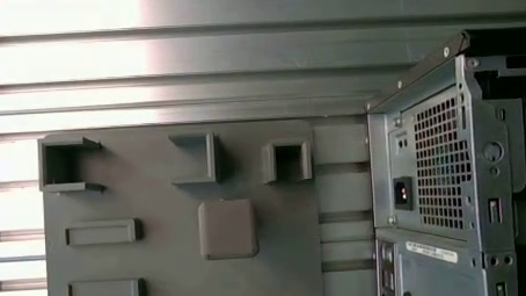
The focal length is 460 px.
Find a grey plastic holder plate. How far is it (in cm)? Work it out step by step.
Location: (129, 236)
Endpoints: (46, 265), (318, 249)
Size in the image = √((318 − 46)² + (265 − 249)²) = 272 px
True size ≈ 21.7 cm
Distance = focal length × true size / size in the image = 460 × 21.7 / 272 = 36.7 cm
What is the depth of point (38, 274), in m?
0.370
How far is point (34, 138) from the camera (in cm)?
37.6
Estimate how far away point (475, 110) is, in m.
0.207
